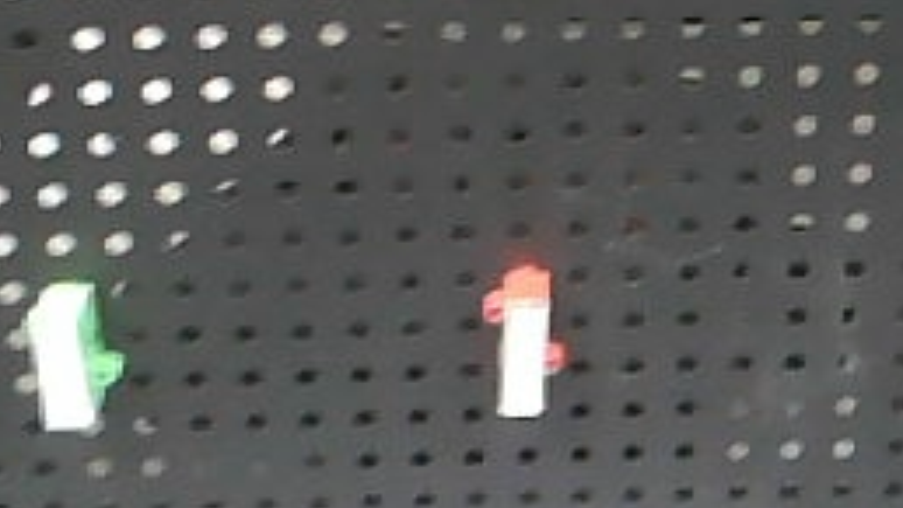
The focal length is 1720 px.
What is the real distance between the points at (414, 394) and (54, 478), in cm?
11.4
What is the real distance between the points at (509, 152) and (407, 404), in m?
0.088
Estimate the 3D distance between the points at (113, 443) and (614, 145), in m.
0.176
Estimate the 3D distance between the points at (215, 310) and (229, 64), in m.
0.078
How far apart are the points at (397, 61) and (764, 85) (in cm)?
9.8
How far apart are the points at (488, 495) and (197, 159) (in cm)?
14.0
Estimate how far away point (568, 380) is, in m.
0.501
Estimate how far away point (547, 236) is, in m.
0.482
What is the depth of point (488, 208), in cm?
47.8
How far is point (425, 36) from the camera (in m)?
0.454
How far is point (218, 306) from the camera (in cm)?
48.7
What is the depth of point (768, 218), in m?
0.482
